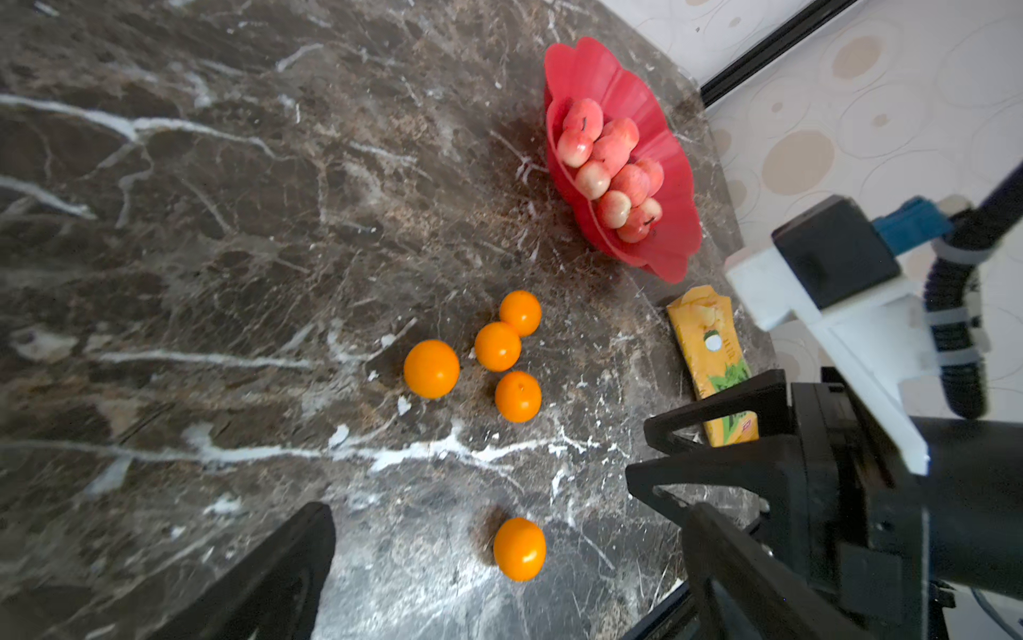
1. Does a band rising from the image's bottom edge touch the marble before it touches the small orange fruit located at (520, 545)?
no
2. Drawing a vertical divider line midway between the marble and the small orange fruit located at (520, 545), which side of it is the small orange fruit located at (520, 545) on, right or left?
right
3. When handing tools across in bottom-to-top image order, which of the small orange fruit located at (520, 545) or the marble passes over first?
the small orange fruit
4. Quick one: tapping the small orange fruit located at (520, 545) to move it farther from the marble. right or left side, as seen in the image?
left
